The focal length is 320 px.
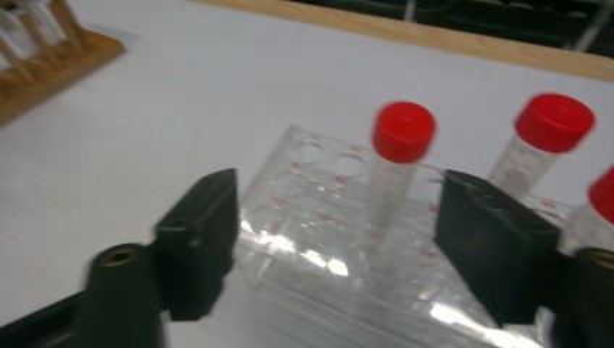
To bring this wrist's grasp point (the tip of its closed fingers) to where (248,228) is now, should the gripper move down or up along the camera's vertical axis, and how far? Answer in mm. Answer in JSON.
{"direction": "down", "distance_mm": 19}

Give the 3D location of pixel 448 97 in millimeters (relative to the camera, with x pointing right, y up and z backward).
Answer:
(141, 75, -313)

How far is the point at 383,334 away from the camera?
17.9cm

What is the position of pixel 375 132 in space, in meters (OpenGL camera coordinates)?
(0.024, 0.014, -0.108)

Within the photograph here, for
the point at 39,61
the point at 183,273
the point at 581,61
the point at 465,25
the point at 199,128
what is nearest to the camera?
the point at 183,273

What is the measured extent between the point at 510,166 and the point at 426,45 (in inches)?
13.38

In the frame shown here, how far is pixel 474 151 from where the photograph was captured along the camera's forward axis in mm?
267

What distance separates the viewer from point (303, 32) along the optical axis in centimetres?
40.3

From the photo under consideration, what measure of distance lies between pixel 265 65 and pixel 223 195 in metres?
0.306

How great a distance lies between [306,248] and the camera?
14.2 centimetres

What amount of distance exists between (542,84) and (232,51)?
0.341 m

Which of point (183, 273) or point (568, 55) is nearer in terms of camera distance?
point (183, 273)

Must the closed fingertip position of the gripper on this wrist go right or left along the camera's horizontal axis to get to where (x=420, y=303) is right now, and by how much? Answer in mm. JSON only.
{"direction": "right", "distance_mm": 36}

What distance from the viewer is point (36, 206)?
24.1 centimetres

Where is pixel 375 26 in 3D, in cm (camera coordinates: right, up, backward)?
(9.8, 20.9, -44.7)

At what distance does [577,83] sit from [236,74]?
35.5 cm

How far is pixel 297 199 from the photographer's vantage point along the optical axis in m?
0.157

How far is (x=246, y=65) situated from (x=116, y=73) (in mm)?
148

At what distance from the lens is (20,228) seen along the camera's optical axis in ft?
0.753

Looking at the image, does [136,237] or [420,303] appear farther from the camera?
[136,237]

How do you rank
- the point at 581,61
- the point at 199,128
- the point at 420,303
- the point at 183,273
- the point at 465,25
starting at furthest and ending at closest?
the point at 465,25 > the point at 581,61 > the point at 199,128 > the point at 420,303 > the point at 183,273

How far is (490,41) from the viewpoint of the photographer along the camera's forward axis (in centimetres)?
41.4

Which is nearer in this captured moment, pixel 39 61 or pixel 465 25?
pixel 39 61

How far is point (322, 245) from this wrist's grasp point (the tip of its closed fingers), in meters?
0.039

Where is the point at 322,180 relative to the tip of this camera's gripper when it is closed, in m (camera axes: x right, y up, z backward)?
(-0.001, 0.003, -0.051)

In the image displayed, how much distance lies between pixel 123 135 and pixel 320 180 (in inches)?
8.69

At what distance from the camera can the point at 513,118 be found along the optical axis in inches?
11.43
